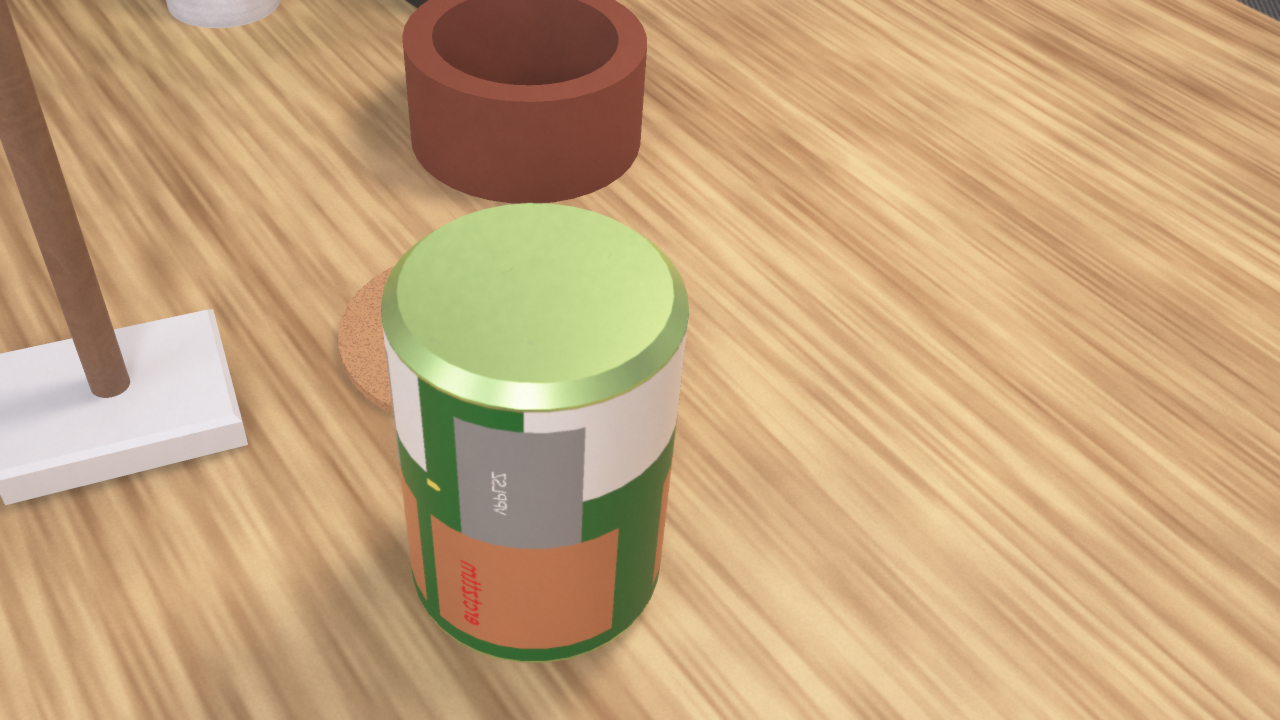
Q: So how far away from us is the can located at (535,424) in this picture?
A: 273 millimetres
Q: What is the depth value of the point at (956,509)?
A: 394 millimetres
Q: How far back from the lens is the point at (442,581)?
A: 327 millimetres
